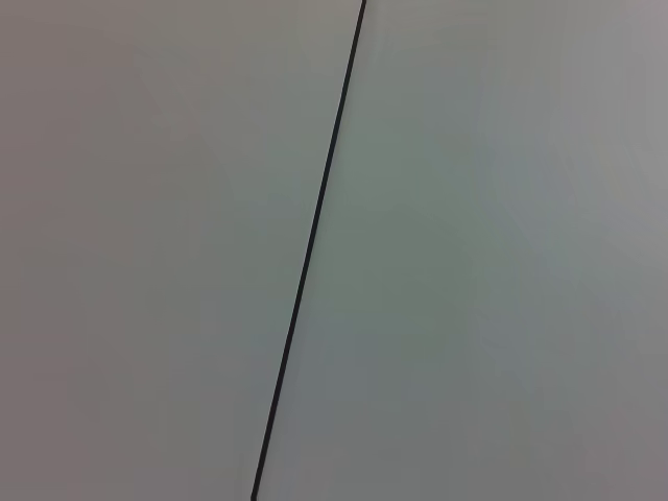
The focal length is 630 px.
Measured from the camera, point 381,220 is 43 cm away.
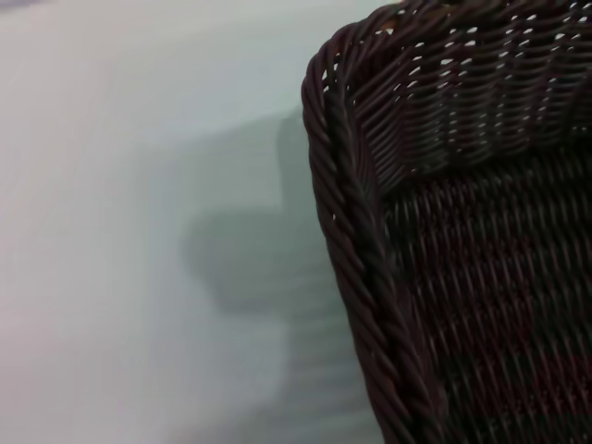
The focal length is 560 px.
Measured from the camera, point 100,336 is 28 cm away.
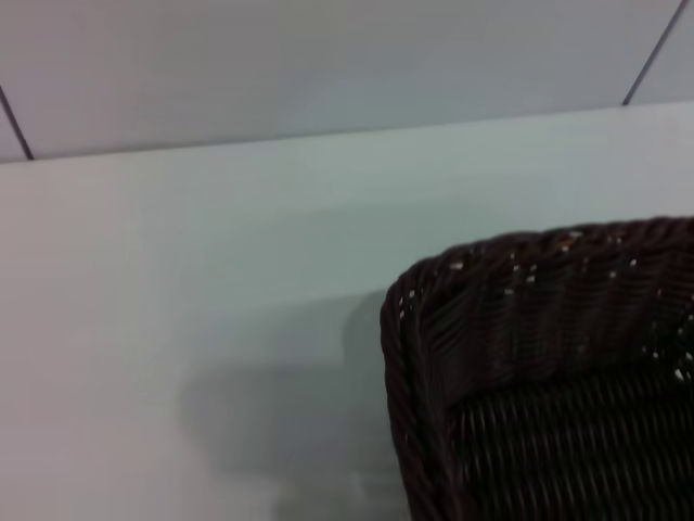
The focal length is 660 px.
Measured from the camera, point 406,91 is 45 cm away.
